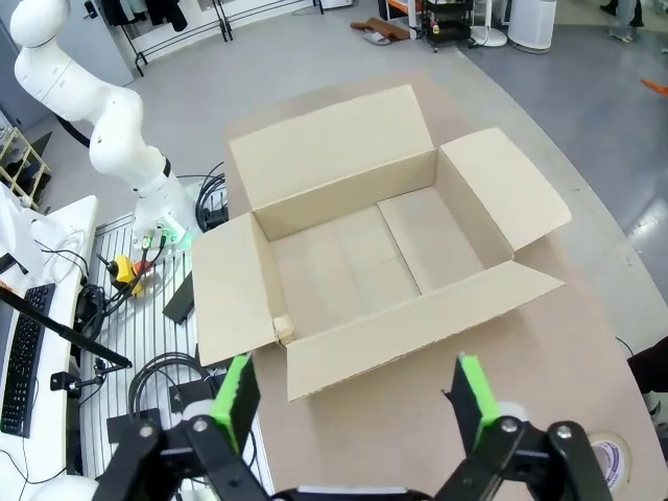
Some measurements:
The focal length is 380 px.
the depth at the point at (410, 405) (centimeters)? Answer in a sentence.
Seen from the camera, the point at (410, 405) lies at a depth of 51.1 centimeters.
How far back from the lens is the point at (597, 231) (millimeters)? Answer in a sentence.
The range from the camera to the point at (597, 231) is 1555 millimeters.
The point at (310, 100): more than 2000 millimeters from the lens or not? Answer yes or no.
No
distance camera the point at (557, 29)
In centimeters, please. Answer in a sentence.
Seen from the camera, the point at (557, 29) lies at a depth of 273.6 centimeters.
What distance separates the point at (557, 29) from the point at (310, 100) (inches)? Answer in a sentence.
The estimated distance from the point at (310, 100) to the point at (557, 29) is 136.6 inches.
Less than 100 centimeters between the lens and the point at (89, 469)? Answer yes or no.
Yes
